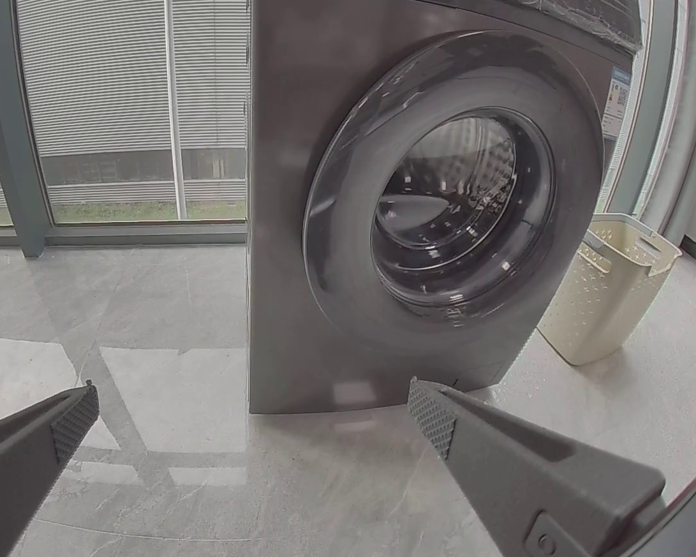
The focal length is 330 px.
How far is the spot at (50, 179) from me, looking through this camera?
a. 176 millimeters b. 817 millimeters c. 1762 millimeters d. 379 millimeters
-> b. 817 millimeters
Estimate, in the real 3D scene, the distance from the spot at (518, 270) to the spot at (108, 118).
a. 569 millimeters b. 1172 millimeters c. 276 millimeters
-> b. 1172 millimeters
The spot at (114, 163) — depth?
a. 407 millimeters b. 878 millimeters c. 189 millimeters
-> b. 878 millimeters
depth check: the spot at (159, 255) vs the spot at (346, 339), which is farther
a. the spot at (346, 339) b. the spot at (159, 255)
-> b. the spot at (159, 255)
